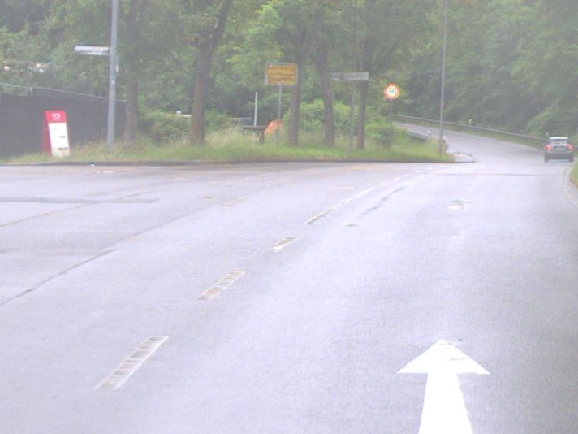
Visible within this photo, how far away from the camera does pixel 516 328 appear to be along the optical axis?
17.6 meters

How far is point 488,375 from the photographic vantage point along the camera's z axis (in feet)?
48.2

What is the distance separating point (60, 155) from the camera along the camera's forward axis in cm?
6456

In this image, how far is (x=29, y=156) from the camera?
246 ft
